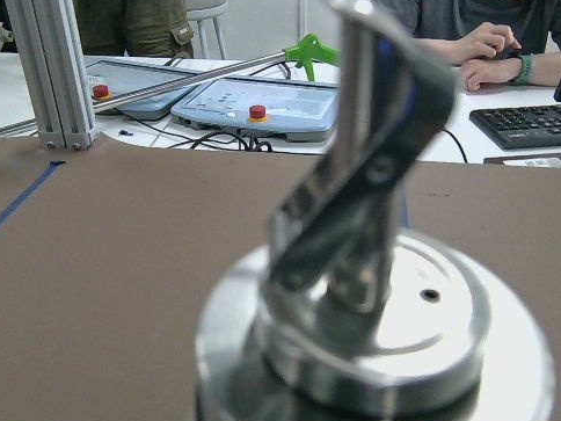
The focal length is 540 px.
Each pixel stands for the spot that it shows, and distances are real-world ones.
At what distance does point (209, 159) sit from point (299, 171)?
0.11 meters

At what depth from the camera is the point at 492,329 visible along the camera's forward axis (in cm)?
16.0

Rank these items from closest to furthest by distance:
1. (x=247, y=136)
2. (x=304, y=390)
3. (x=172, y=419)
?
(x=304, y=390) → (x=172, y=419) → (x=247, y=136)

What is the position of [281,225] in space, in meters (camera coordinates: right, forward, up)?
(0.000, 0.154, -0.004)

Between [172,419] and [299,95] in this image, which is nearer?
[172,419]

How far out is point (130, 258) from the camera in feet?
1.59

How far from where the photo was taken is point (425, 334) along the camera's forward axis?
0.481 ft

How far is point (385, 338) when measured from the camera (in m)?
0.15

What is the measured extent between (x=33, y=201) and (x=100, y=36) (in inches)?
46.00

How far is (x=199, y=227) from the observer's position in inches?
20.62

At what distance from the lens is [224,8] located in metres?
2.11

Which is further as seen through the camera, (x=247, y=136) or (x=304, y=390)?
(x=247, y=136)

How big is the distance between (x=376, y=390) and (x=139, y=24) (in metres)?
1.62

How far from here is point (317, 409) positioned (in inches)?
5.68

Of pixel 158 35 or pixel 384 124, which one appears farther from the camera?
pixel 158 35

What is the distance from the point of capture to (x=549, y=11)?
1207mm

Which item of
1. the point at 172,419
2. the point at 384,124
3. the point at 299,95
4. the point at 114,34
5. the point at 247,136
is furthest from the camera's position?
the point at 114,34

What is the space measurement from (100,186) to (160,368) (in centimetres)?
27.6

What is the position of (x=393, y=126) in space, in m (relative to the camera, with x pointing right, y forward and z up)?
(0.026, 0.125, 0.020)

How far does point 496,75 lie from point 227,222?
81.0 centimetres

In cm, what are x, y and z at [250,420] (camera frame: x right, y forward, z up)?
(-0.8, 14.4, -5.6)

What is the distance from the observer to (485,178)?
1.976 ft

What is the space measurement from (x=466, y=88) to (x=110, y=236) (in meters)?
0.86
